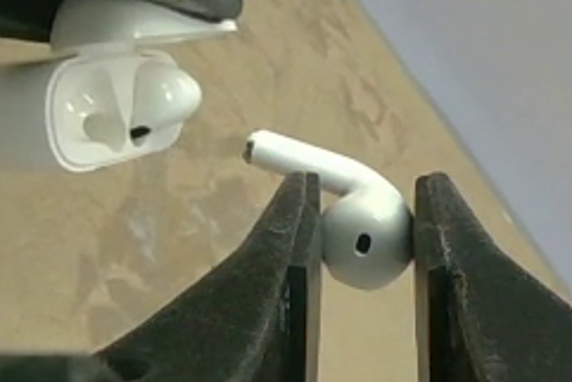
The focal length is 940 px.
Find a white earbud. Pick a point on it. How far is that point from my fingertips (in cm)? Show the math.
Where the fingertips would meet: pixel (369, 192), depth: about 15.0 cm
White earbud: pixel (369, 224), depth: about 14.0 cm
Ahead = object depth - fingertip depth = 14.0 - 15.0 = -1.0 cm
Right of the fingertips: about 0.0 cm
Down from the fingertips: about 0.4 cm
Total distance = sqrt(ahead^2 + right^2 + down^2) = sqrt((-1.0)^2 + 0.0^2 + 0.4^2) = 1.1 cm
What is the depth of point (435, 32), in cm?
60.3
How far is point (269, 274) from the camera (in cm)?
10.0
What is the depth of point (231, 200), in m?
0.42
